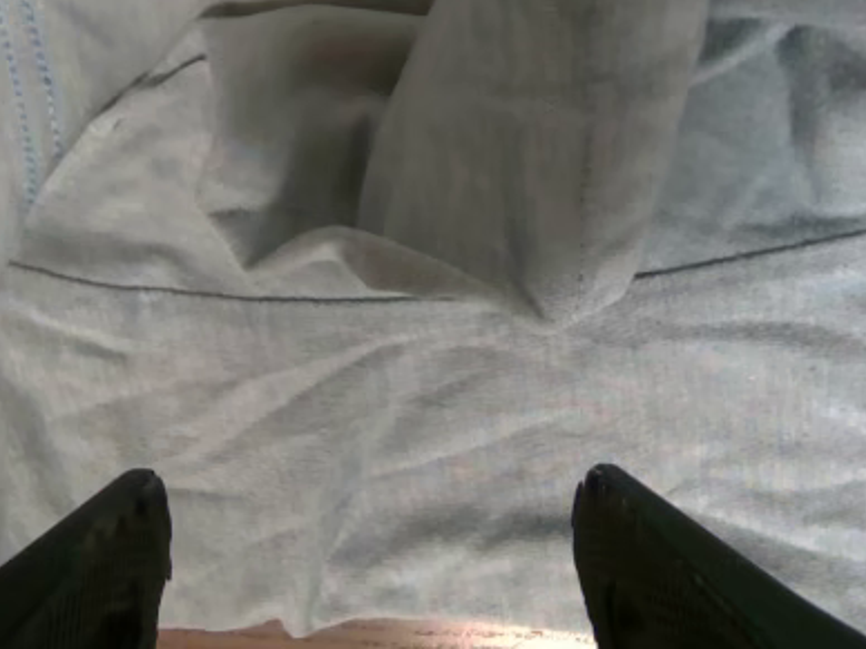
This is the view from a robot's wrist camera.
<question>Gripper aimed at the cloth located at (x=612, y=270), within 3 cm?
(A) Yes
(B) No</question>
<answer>B</answer>
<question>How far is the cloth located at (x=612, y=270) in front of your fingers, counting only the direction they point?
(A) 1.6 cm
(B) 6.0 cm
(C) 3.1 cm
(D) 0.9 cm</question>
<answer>B</answer>
